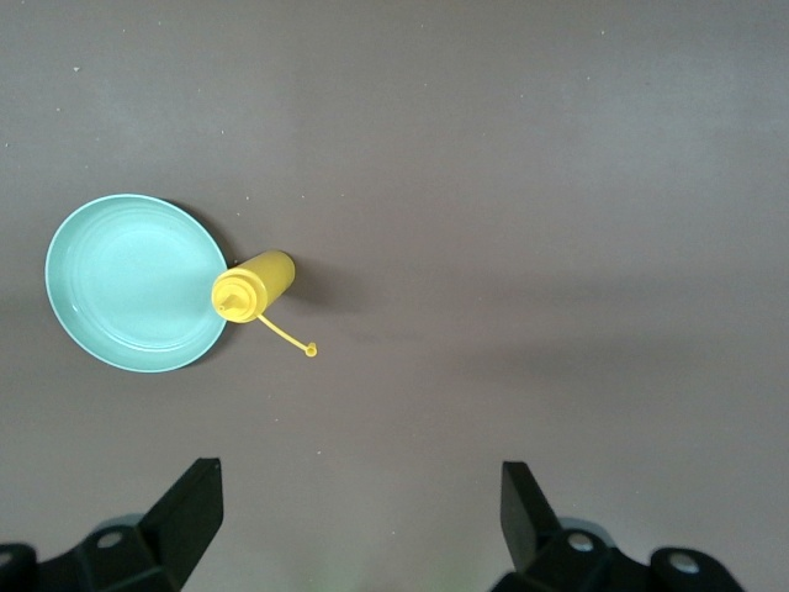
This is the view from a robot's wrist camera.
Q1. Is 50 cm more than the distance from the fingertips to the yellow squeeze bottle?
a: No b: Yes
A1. b

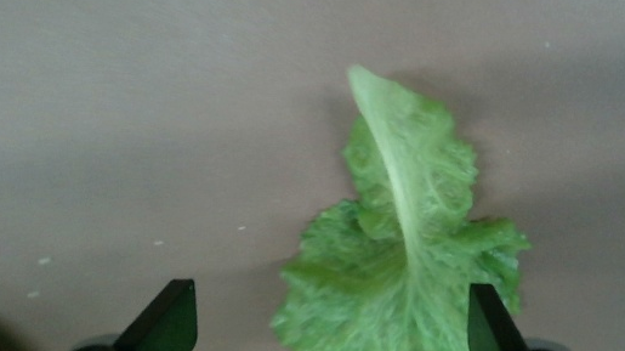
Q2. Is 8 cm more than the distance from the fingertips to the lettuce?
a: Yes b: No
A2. a

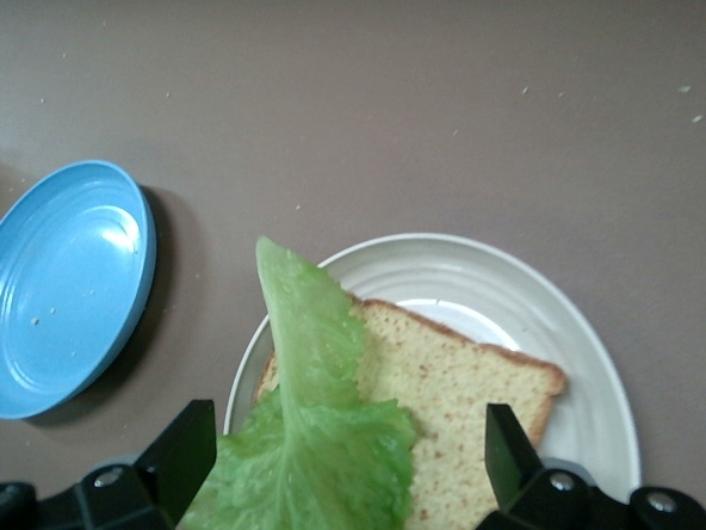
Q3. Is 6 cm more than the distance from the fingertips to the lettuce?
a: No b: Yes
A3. b

